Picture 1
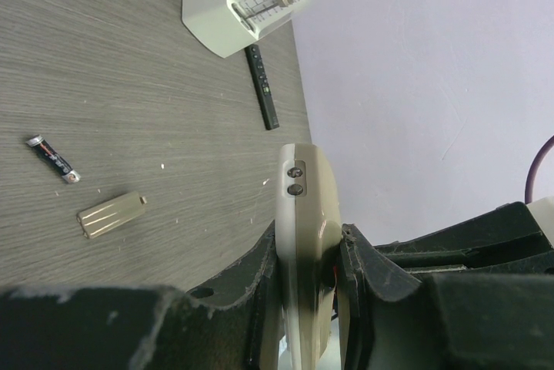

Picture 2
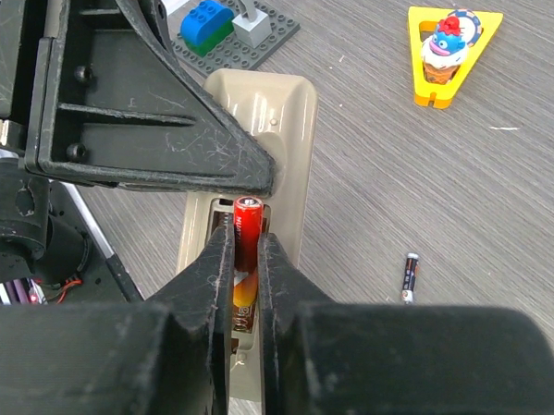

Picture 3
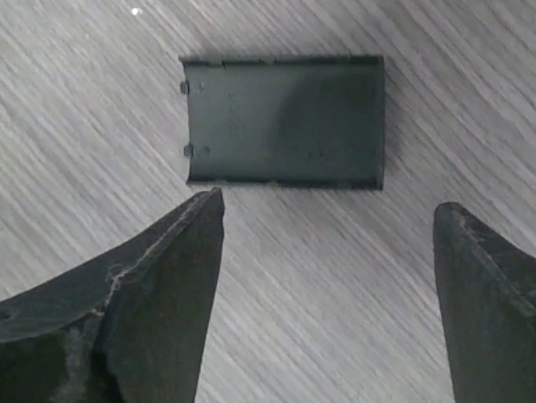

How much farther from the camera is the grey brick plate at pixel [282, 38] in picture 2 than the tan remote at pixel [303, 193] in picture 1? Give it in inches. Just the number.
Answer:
14.9
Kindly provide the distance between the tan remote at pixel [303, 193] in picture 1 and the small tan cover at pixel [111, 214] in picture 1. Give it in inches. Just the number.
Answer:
10.3
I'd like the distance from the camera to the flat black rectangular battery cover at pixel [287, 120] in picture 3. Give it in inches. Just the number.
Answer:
7.1
